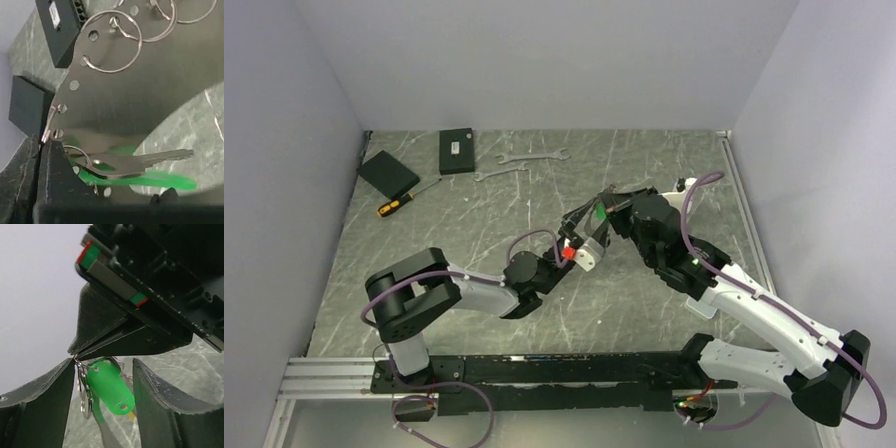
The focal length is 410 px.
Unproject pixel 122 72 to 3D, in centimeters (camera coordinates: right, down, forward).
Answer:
(0.3, -1.5, 16.0)

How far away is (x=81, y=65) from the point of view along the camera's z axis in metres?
0.154

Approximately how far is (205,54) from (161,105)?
3.2cm

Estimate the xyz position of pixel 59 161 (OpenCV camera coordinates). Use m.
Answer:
(-0.015, 0.014, 0.117)

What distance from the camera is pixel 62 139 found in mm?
153

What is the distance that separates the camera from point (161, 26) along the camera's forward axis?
0.166 metres

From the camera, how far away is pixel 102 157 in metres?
0.159

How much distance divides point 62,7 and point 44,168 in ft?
1.969

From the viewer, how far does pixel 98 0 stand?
0.633 m

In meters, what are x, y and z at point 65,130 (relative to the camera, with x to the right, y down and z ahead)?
(-0.018, 0.007, 0.153)

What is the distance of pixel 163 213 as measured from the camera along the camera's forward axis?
34 millimetres

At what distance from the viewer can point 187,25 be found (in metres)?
0.174

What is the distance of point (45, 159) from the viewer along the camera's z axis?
0.118 meters

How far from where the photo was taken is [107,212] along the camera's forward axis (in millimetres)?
34
